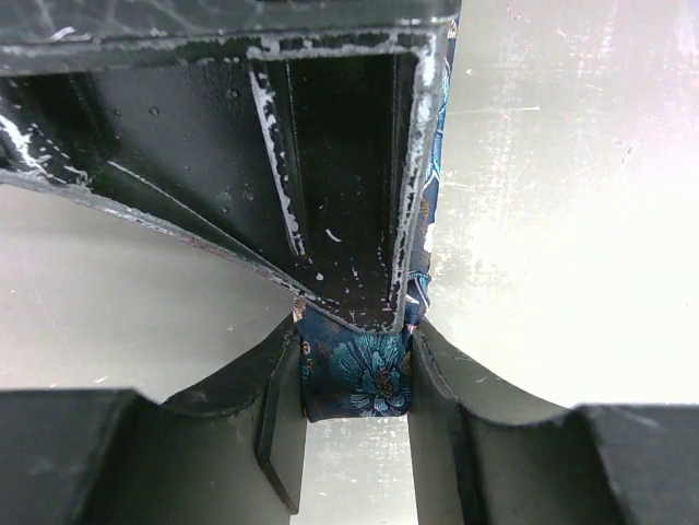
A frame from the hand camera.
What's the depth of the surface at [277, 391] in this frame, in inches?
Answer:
3.4
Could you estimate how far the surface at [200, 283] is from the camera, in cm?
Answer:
14.7
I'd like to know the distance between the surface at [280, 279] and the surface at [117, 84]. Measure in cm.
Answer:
4.7
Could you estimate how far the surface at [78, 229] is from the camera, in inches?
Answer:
5.6
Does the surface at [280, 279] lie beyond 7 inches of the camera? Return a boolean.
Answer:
False
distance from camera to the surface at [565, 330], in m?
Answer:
0.153
